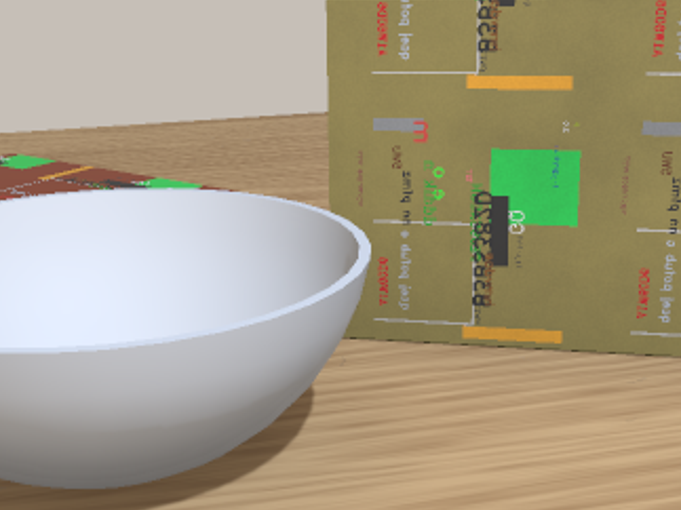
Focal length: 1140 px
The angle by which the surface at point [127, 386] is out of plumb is 17°.
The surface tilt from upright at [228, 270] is 30°.
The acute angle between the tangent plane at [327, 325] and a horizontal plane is 72°.
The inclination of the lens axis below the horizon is 17°.
